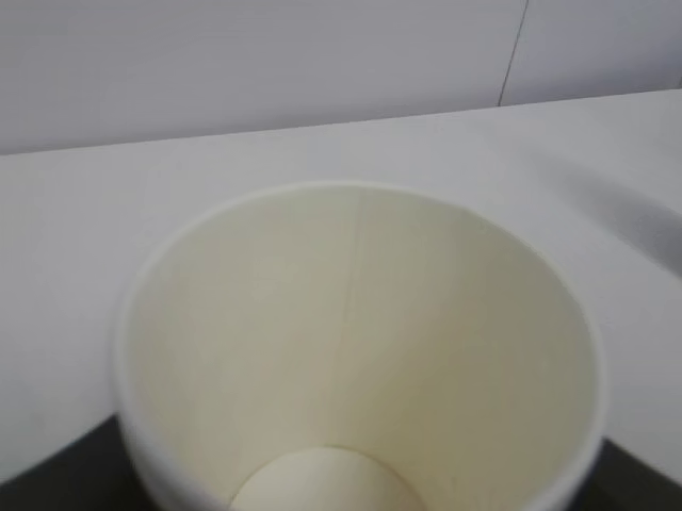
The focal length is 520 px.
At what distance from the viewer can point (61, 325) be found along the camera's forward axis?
19.8 centimetres

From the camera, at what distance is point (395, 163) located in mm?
349

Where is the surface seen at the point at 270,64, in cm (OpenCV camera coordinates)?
(-4.8, -11.8, 35.8)

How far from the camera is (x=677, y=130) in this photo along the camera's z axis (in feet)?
1.484

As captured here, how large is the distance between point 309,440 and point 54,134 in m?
0.260

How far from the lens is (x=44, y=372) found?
7.02 inches

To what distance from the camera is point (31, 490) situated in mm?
67

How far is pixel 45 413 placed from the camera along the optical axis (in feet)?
0.541

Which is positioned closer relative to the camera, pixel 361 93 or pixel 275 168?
pixel 275 168

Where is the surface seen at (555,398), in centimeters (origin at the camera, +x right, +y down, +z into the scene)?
(3.8, 2.8, 9.3)

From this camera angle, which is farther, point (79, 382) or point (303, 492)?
point (79, 382)

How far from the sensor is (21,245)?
23.6 cm

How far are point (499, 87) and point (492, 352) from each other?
1.305ft

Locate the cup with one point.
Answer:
(352, 341)

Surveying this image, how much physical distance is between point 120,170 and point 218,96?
8.8 cm

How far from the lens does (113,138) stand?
13.26 inches

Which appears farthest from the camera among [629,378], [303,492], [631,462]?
[629,378]

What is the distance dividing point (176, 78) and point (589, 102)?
368 millimetres
